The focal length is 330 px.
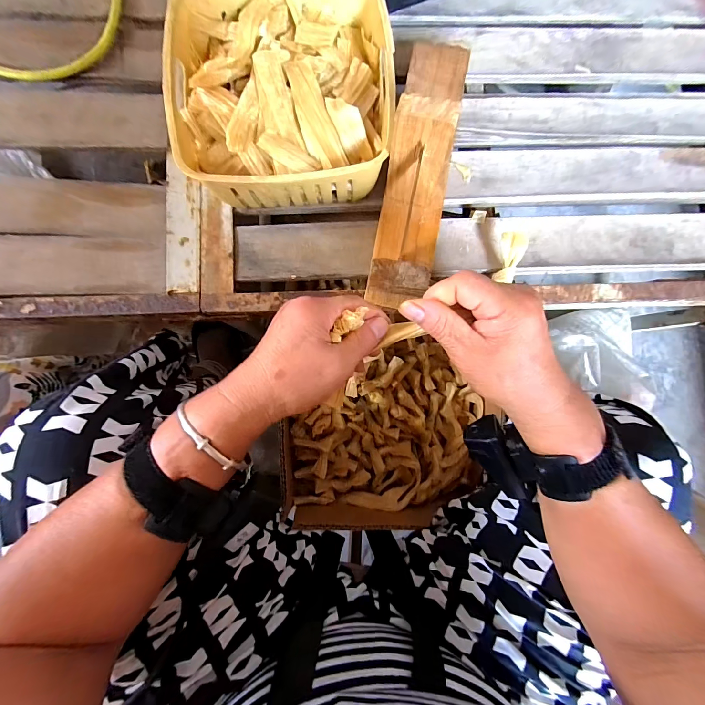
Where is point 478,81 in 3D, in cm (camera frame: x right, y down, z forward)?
(14.1, -30.5, 37.5)

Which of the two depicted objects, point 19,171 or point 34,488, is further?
point 19,171

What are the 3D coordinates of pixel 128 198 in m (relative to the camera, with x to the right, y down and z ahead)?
(-0.239, -0.165, 0.355)

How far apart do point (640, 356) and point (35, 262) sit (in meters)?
1.071

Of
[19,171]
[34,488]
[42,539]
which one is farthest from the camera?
[19,171]

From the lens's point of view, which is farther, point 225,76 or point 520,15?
point 520,15

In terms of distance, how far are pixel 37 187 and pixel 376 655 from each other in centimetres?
54.2

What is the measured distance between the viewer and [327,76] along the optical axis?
0.299 meters

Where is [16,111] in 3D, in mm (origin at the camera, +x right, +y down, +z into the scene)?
(-346, -249, 344)

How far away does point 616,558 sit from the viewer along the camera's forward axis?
0.225 m

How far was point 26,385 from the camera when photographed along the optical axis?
11.56 inches

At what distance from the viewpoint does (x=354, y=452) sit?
1.607ft

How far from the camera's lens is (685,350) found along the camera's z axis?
30.21 inches

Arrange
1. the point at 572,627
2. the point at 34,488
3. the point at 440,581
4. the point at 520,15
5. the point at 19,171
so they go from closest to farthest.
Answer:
the point at 34,488, the point at 572,627, the point at 440,581, the point at 520,15, the point at 19,171

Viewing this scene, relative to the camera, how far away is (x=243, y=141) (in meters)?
0.274

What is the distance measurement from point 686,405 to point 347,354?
94.9 centimetres

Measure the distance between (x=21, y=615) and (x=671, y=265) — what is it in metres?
0.588

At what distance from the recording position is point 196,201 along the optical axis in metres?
0.347

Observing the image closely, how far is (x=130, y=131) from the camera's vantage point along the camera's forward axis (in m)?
0.347

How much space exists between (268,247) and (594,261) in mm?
342

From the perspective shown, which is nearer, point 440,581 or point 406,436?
point 440,581

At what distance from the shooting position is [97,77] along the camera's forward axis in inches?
13.76

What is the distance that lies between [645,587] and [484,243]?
30.5cm
